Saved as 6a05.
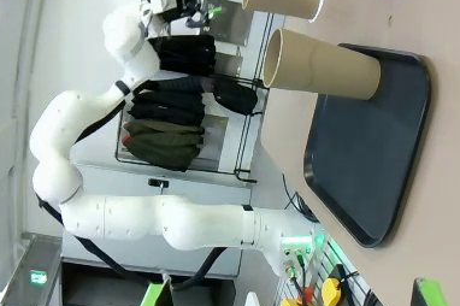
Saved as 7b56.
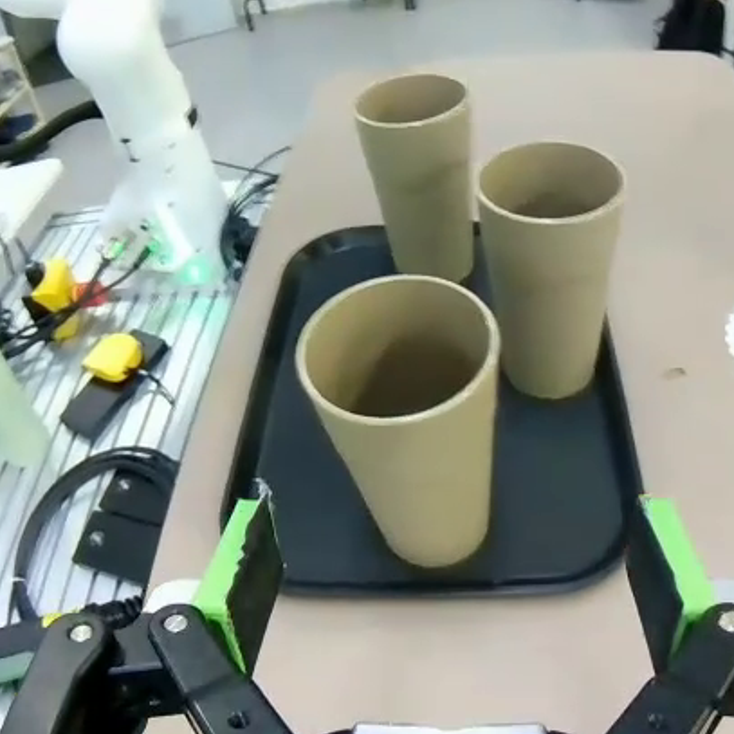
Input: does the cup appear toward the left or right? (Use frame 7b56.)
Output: right
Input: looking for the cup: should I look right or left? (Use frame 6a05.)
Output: right
